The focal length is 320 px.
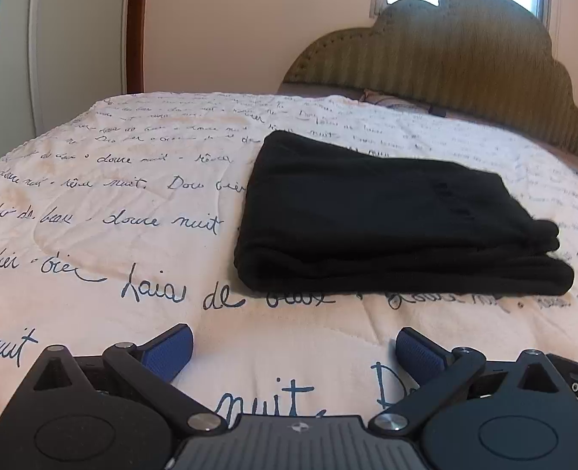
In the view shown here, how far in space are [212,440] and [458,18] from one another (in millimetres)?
1859

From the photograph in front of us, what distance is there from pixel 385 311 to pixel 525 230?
164 millimetres

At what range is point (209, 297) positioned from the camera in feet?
0.529

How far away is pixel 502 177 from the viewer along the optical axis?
40.4cm

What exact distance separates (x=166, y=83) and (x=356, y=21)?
39.81 inches

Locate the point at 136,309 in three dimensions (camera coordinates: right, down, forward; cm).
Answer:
(-7.8, 3.7, 14.5)

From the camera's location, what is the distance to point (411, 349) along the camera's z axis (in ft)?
0.386

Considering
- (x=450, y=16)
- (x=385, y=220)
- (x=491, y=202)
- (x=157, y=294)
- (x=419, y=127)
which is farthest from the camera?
(x=450, y=16)

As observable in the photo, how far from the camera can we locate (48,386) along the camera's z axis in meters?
0.065

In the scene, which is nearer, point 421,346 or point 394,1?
point 421,346

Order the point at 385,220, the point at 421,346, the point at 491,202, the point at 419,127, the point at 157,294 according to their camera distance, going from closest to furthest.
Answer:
the point at 421,346, the point at 157,294, the point at 385,220, the point at 491,202, the point at 419,127

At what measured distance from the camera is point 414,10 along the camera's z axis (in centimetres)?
119.4

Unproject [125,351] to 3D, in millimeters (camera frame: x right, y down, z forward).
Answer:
(-54, 37, 88)

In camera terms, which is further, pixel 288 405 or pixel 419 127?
pixel 419 127

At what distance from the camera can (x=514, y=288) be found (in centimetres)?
17.7

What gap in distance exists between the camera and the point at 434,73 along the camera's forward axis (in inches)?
53.66

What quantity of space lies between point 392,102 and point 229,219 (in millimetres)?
1208

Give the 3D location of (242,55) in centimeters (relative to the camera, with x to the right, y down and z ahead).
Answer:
(-23.1, -89.0, 137.7)

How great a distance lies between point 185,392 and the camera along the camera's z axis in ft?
0.378

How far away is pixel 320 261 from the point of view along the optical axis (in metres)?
0.170

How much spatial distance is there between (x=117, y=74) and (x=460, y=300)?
1646mm

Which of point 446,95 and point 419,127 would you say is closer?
point 419,127

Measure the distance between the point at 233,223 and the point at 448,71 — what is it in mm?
1657
